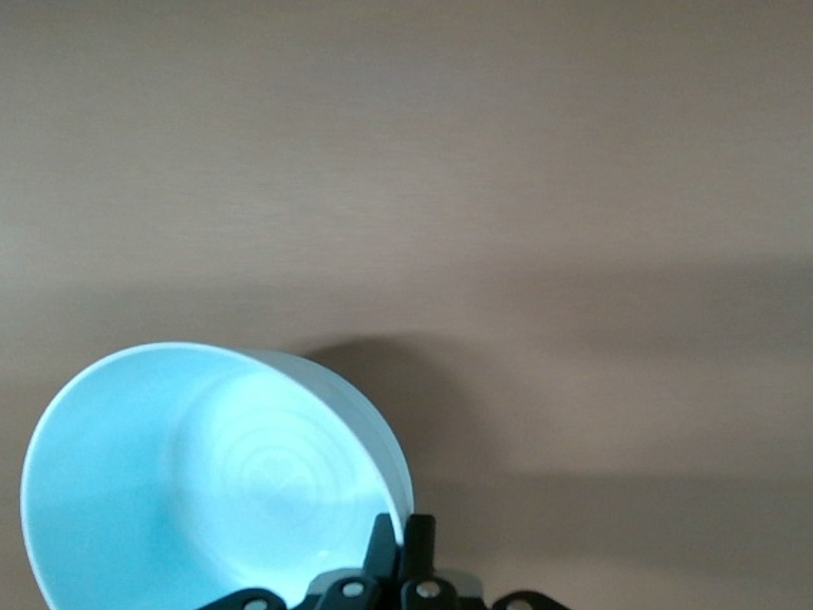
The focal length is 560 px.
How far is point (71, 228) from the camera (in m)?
0.23
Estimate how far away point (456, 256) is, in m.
0.20
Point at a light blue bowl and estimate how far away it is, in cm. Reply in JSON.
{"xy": [197, 472], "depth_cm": 20.2}
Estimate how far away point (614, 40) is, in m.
0.17
